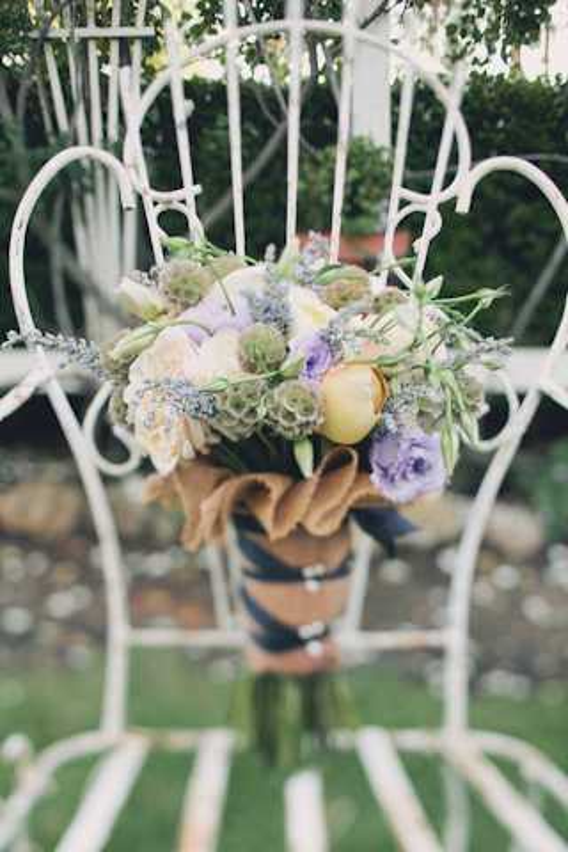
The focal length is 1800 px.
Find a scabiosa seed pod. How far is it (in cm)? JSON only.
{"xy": [240, 409], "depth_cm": 119.5}
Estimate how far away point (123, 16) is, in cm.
148.7
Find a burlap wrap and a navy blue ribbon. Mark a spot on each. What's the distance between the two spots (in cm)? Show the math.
Burlap wrap: pixel (283, 536), depth ~ 131.8 cm
Navy blue ribbon: pixel (283, 572), depth ~ 134.9 cm
Offset in the image plane ~ 2.8 cm
Depth offset = 134.9 - 131.8 = 3.1 cm
Total distance = sqrt(offset in the image plane**2 + depth offset**2) = sqrt(2.8**2 + 3.1**2) = 4.2 cm
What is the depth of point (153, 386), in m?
1.213
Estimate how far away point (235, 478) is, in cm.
128.3
